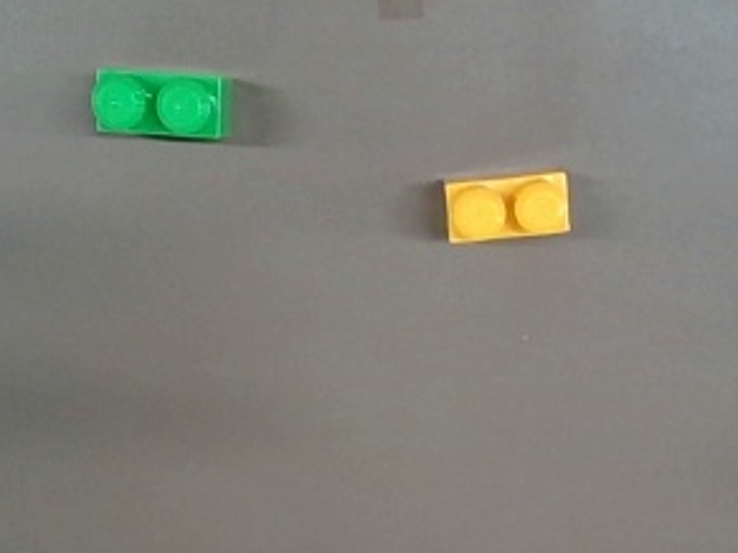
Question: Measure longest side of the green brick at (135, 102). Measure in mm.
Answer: 66 mm

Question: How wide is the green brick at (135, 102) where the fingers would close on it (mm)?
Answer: 30 mm

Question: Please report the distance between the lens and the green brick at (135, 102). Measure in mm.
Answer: 478 mm

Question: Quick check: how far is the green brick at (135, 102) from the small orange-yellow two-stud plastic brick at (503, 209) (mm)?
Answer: 189 mm

